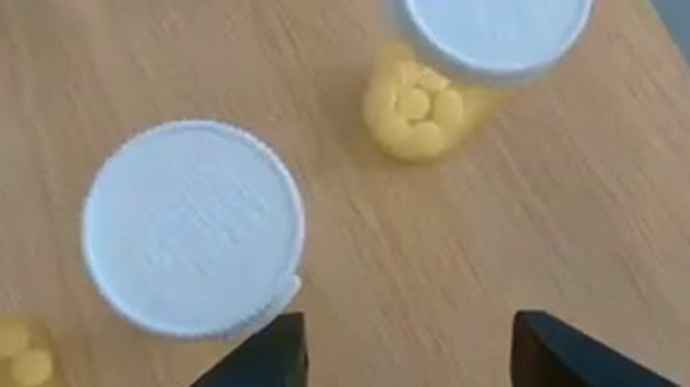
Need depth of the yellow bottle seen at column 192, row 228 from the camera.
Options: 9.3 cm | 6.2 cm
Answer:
9.3 cm
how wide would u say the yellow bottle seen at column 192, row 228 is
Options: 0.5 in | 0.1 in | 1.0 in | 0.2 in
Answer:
1.0 in
